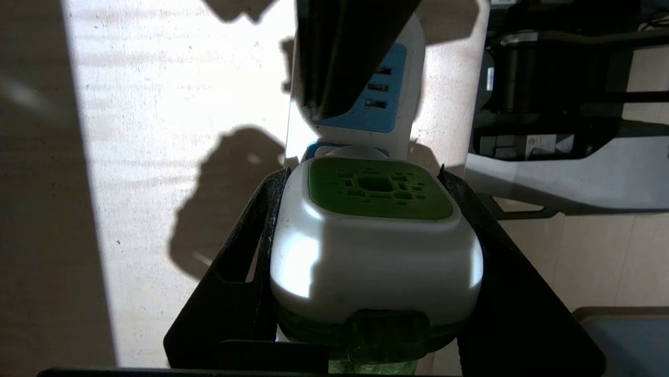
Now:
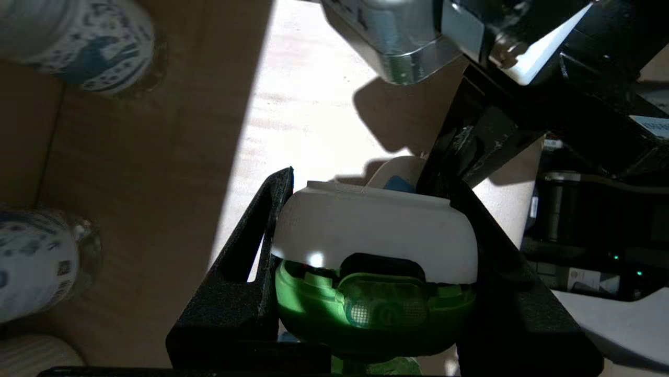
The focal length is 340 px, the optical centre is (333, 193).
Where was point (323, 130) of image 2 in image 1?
[186, 55]
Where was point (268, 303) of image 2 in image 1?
on the gripper
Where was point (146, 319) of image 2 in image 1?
[52, 325]
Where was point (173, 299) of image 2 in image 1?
[75, 299]
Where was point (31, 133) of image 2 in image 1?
out of view
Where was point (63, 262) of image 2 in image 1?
out of view
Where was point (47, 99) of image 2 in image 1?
out of view
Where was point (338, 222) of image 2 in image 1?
moved
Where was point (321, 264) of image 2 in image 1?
moved
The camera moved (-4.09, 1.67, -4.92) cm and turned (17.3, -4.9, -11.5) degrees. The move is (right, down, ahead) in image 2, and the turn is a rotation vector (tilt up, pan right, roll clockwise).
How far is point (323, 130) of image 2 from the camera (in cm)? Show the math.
In image 1: (186, 55)
Lens distortion: small
Without the rotation = (186, 55) rotated by (-17.3, 4.9, 11.5) degrees = (247, 146)
Shift in x = 247 − 323 = -76 px
Pixels from centre = 247 − 333 = -86 px
Depth = (focal length × move right − pixels from centre × move ahead) / shift = (340 × (-4.09) − (-86) × (-4.92)) / (-76) = (-1390.6 − 423.12) / (-76) = -1813.72 / (-76) = 23.9 cm
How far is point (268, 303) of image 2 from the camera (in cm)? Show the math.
In image 1: it moves with the camera, so can't triangulate
Estimated depth ≈ 8.0 cm
